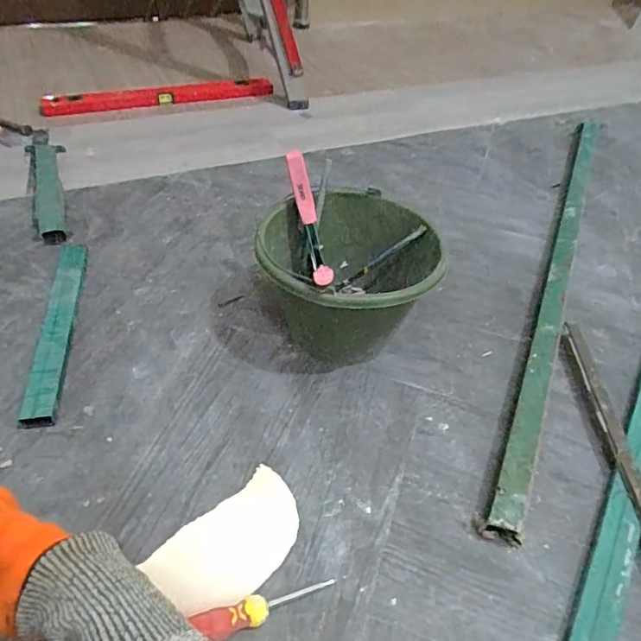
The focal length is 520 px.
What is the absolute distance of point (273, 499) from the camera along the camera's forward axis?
577 mm

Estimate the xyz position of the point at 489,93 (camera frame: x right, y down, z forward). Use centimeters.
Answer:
(48.9, -65.7, 149.6)

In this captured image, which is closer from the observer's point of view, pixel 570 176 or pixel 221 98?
pixel 570 176

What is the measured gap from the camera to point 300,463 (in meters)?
0.629

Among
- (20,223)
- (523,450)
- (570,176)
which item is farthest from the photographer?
(570,176)

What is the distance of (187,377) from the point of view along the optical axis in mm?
721

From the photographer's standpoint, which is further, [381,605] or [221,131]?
[221,131]

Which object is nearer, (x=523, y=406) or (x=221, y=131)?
(x=523, y=406)

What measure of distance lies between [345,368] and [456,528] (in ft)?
0.845

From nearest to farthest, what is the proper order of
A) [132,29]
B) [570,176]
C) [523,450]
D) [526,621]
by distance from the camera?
[526,621] → [523,450] → [570,176] → [132,29]

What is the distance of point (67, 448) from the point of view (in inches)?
24.64

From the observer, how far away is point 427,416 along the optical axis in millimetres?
691

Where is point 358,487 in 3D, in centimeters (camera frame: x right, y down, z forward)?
(4.5, 19.7, 61.0)

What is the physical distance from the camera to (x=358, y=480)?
616mm

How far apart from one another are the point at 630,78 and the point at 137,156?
60.46 inches

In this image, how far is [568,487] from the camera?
62.8 cm

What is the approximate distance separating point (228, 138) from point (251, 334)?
2.285 feet

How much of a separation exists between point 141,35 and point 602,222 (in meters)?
1.531

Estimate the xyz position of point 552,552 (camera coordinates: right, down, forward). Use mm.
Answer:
(256, 256, 571)

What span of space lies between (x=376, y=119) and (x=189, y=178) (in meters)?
0.540

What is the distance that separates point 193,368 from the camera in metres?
0.733

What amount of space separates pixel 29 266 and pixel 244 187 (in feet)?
1.431

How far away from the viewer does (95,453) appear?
62.6 cm
